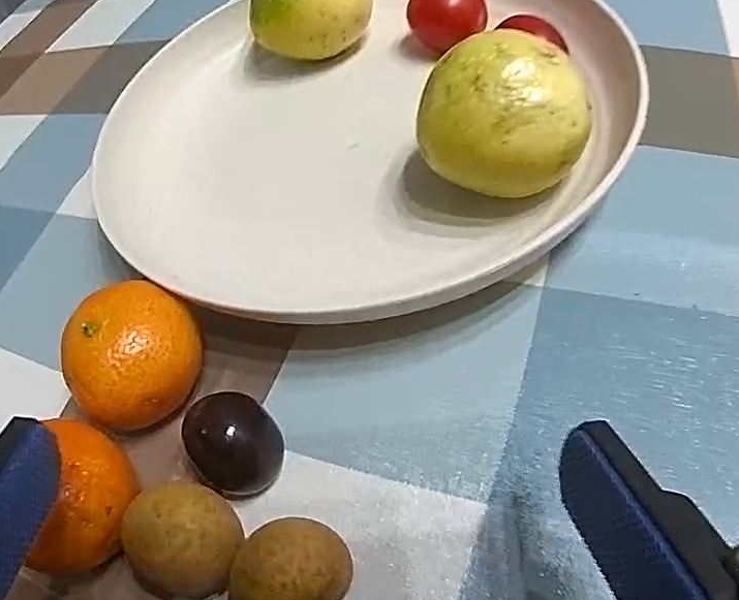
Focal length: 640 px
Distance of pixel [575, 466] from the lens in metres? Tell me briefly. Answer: Roughly 0.112 meters.
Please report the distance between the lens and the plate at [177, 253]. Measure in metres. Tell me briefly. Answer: Around 0.198 meters.
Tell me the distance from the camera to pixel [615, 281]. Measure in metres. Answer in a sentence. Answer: That's 0.171 meters.
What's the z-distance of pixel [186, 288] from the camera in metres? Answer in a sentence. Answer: It's roughly 0.165 meters from the lens.
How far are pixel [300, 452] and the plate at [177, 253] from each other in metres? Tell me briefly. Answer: Looks like 0.079 meters.
